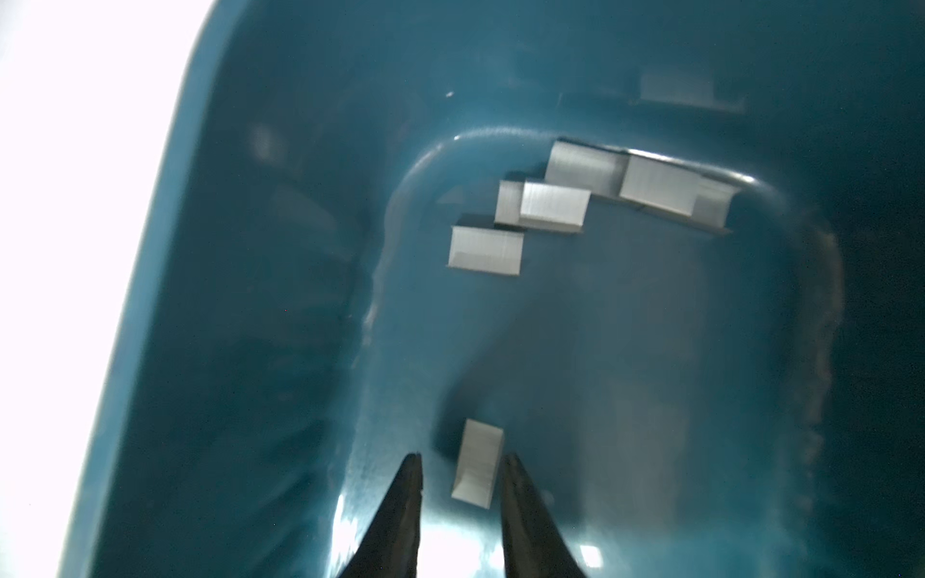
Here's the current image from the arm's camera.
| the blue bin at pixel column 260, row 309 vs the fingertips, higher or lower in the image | higher |
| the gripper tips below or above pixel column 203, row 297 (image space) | below |
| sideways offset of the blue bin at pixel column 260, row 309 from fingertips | left by 42 millimetres |
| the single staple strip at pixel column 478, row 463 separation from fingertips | 14 millimetres |
